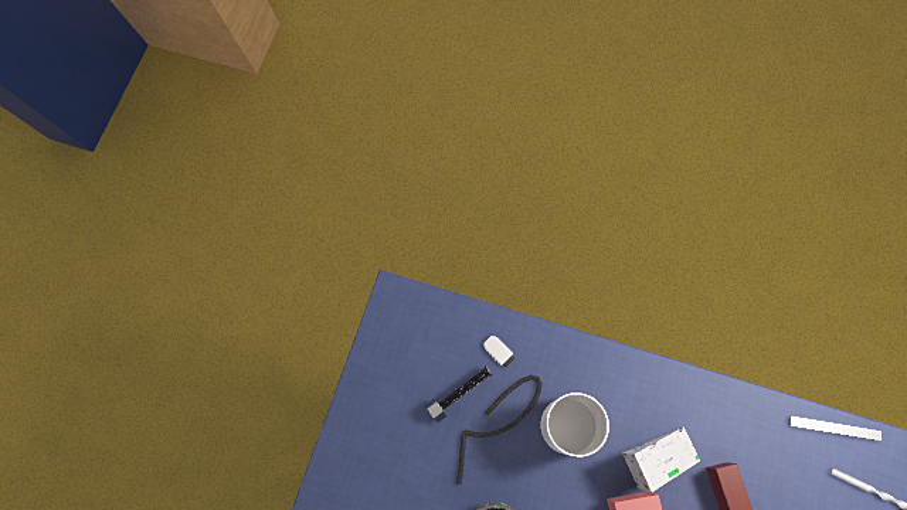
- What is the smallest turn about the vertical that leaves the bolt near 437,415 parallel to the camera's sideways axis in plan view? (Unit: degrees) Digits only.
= 36
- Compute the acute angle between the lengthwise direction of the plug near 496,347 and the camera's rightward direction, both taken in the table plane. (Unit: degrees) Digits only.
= 46
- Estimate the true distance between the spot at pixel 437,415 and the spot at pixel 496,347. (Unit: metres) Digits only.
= 0.119
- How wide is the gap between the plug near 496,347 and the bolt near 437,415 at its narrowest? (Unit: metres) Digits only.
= 0.016
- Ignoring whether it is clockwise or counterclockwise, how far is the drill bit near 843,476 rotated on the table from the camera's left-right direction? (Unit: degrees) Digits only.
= 27
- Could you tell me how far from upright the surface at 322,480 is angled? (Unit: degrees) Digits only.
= 90
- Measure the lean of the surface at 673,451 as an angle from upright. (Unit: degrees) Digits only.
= 50
